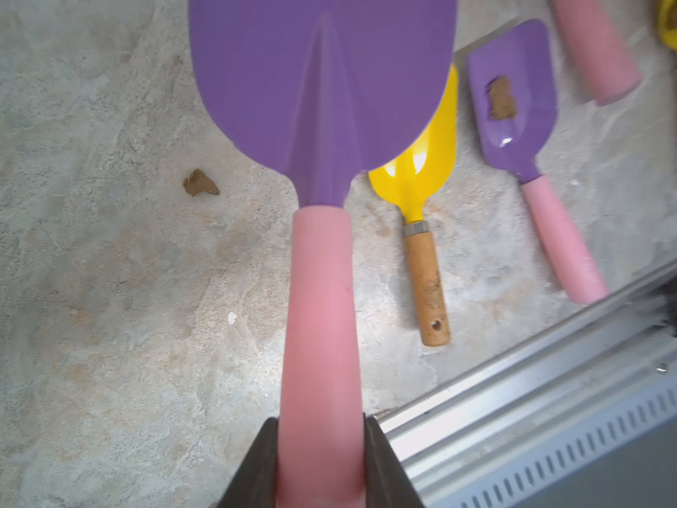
> Checking: how far is the spot at pixel (29, 328) from my camera right now (metres)? Round it. Number only.
0.19
> distance from camera to the purple trowel at (324, 88) (metres)? Round it. Number only.
0.09
> How far is the spot at pixel (419, 342) beyond the spot at pixel (184, 81) as seen from the camera (metres)? Round it. Number only.
0.04
